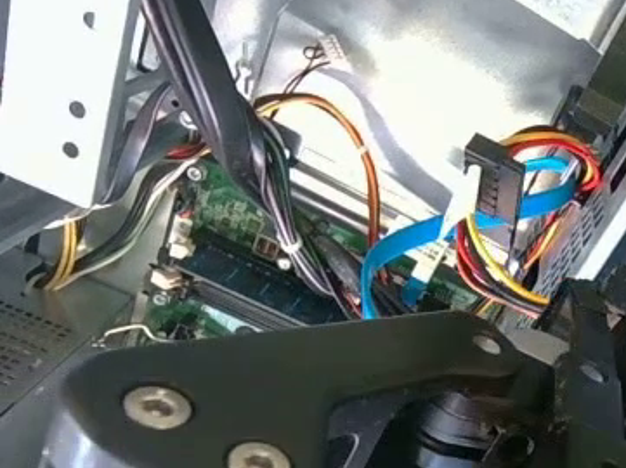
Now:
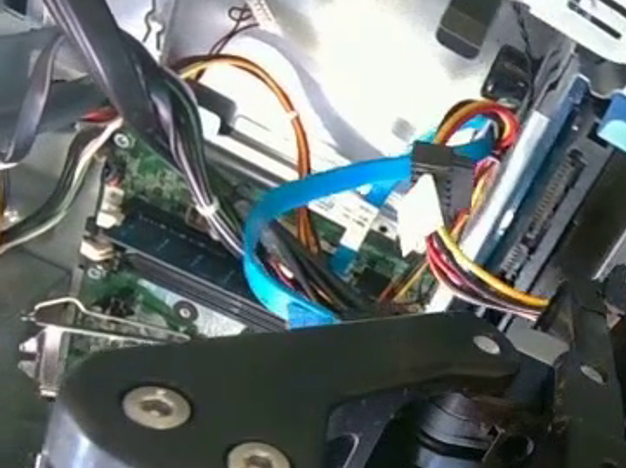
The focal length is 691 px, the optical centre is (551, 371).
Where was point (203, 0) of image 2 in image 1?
[283, 43]
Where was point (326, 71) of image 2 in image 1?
[393, 107]
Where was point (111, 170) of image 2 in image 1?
[185, 203]
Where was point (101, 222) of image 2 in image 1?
[174, 253]
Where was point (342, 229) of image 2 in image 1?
[414, 262]
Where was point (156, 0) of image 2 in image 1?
[247, 48]
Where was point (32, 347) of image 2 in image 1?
hidden
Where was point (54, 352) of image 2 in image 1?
hidden
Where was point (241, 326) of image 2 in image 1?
hidden
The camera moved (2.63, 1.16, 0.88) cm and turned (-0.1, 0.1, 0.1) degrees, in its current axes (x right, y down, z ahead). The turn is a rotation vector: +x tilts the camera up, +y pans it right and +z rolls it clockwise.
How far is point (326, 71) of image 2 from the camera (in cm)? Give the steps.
Match in image 1: (393, 107)
Lens distortion: small
Corrected for the turn = (393, 107) rotated by (0.1, -0.1, -0.1) degrees = (391, 106)
Parallax in x = 391 - 326 = 65 px
Pixels from centre = 391 - 551 = -160 px
Depth = (focal length * move right - pixels from centre * move ahead) / parallax = (691 * 2.63 - (-160) * 0.88) / 65 = (1817.33 - (-140.8)) / 65 = 1958.13 / 65 = 30.1 cm
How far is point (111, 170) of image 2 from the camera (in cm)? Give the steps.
Match in image 1: (185, 203)
Lens distortion: too large to triangulate
Depth by eye: about 29.9 cm
